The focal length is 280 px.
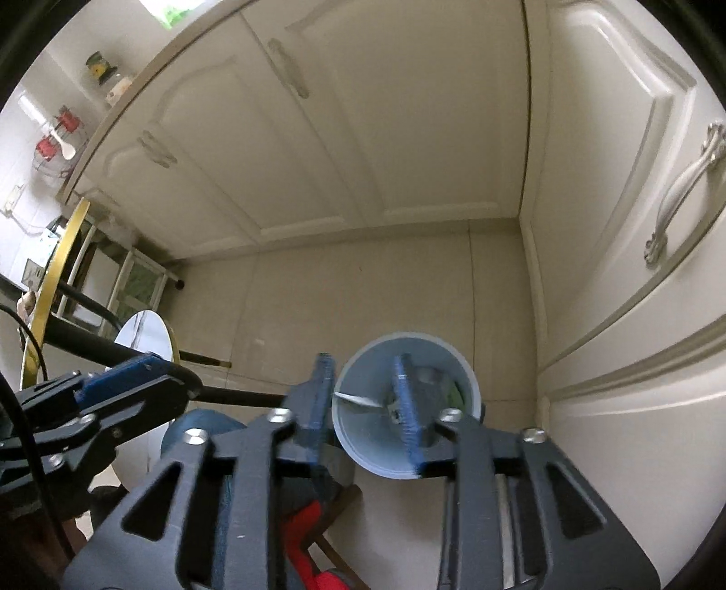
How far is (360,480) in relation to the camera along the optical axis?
2.065 ft

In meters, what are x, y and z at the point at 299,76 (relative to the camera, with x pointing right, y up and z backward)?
(-0.113, 0.408, -0.402)

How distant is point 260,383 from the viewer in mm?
870

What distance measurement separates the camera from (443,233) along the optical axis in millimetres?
833

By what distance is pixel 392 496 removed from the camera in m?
0.588

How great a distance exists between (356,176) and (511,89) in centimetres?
42.3

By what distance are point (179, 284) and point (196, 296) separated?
18.0cm

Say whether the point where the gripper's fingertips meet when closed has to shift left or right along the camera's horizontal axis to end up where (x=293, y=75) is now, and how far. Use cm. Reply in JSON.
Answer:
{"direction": "left", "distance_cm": 12.4}

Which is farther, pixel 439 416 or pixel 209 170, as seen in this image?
pixel 209 170

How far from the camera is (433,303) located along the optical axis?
2.545 feet

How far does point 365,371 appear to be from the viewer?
1.702ft

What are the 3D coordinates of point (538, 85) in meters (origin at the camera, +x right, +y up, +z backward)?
(0.308, 0.357, -0.306)

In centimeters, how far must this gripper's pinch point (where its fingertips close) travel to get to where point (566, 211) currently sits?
44.6

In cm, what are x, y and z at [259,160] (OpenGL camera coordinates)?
(-25.2, 33.5, -61.9)

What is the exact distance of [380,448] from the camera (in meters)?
0.493

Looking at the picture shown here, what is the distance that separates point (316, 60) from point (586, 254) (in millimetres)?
544

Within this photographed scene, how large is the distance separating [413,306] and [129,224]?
48.11 inches

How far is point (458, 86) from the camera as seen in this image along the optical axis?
0.387 m

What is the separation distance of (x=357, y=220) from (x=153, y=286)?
1036 mm

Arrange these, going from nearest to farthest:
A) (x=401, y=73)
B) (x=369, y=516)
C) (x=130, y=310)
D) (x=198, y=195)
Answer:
(x=401, y=73) < (x=369, y=516) < (x=198, y=195) < (x=130, y=310)

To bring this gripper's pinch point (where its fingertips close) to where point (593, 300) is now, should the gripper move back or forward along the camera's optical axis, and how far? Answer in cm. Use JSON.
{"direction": "forward", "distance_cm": 15.7}

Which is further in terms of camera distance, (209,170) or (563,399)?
(209,170)

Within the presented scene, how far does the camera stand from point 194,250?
1.081 metres

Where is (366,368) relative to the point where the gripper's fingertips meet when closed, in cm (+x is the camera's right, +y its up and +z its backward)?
(1.3, -10.5, -38.9)

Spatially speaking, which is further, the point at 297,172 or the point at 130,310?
the point at 130,310

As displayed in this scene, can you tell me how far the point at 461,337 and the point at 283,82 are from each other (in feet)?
2.413

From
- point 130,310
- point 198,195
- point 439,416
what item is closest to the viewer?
point 439,416
